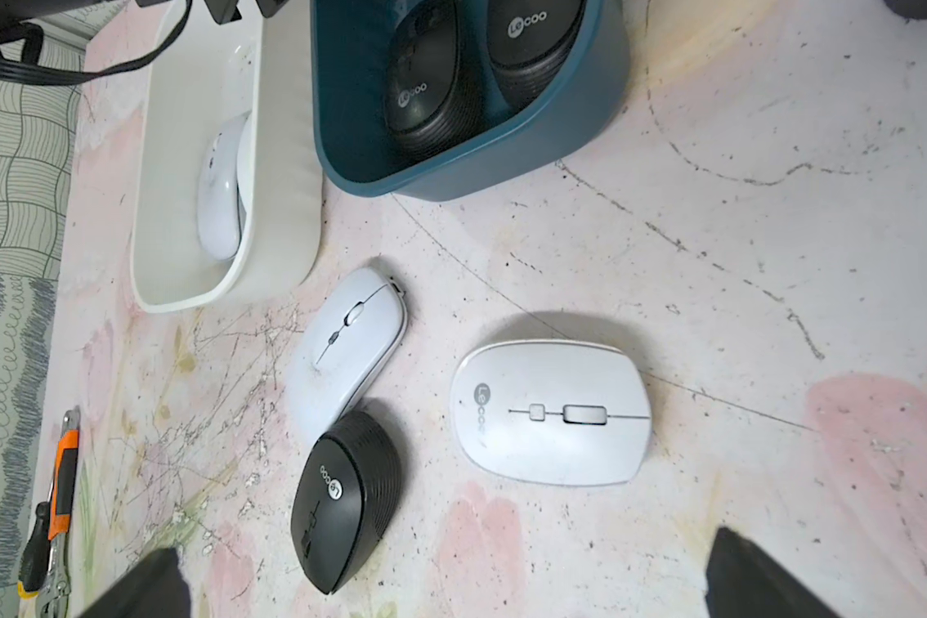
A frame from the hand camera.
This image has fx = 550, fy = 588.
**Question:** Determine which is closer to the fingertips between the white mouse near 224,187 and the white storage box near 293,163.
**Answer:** the white storage box

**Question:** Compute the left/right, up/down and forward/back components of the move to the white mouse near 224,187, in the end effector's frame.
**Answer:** 17.2 cm left, 5.5 cm down, 34.2 cm forward

